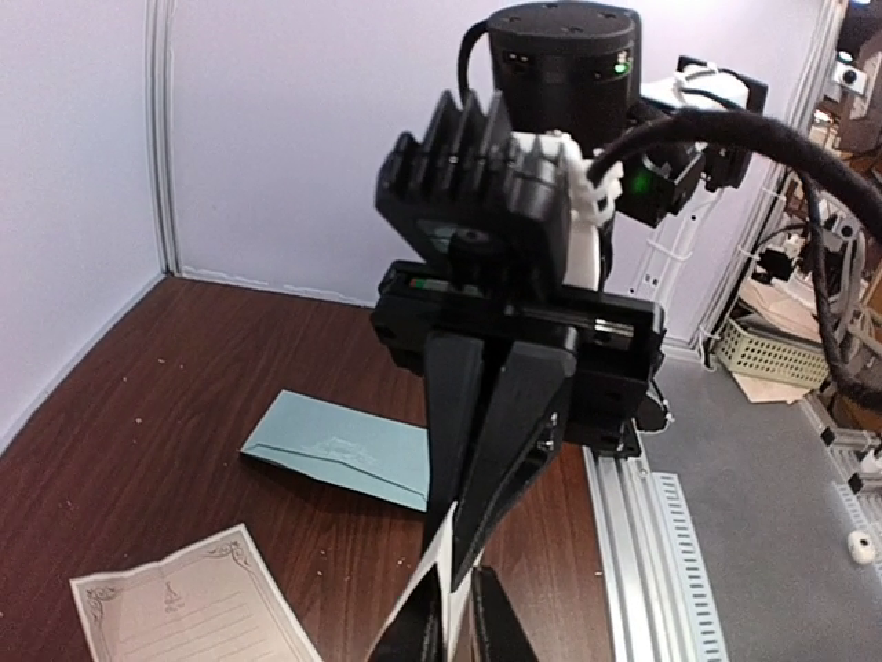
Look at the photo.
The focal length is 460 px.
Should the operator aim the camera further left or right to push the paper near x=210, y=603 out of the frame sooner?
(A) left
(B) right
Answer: B
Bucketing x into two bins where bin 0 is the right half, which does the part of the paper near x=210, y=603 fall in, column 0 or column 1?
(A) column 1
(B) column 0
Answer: A
